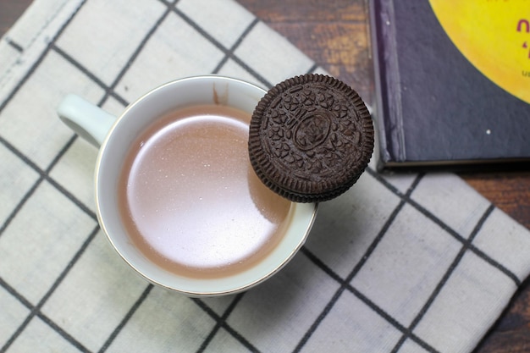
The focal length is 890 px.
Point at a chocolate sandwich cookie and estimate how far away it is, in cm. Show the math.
Pixel: (311, 138)
Edge pixels: (282, 195), (338, 80)
Size in the image = sqrt((338 - 282)**2 + (195 - 80)**2) = 128 px
Real size ~ 4.5 cm
Distance = focal length * real size / size in the image = 890 * 4.5 / 128 = 31.3 cm
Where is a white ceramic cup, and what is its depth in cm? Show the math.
Pixel: (113, 159)
Edge pixels: (75, 96), (258, 281)
Size in the image = sqrt((258 - 75)**2 + (281 - 96)**2) = 260 px
Real size ~ 9.7 cm
Distance = focal length * real size / size in the image = 890 * 9.7 / 260 = 33.2 cm
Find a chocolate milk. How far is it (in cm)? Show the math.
Pixel: (199, 195)
Edge pixels: (160, 118), (238, 271)
Size in the image = sqrt((238 - 160)**2 + (271 - 118)**2) = 172 px
Real size ~ 6.6 cm
Distance = focal length * real size / size in the image = 890 * 6.6 / 172 = 34.2 cm
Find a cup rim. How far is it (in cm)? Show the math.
Pixel: (212, 291)
Edge pixels: (121, 113), (260, 281)
Size in the image = sqrt((260 - 121)**2 + (281 - 113)**2) = 218 px
Real size ~ 8.0 cm
Distance = focal length * real size / size in the image = 890 * 8.0 / 218 = 32.7 cm
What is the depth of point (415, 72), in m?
0.378
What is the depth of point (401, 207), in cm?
37.6
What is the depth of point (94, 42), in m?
0.382
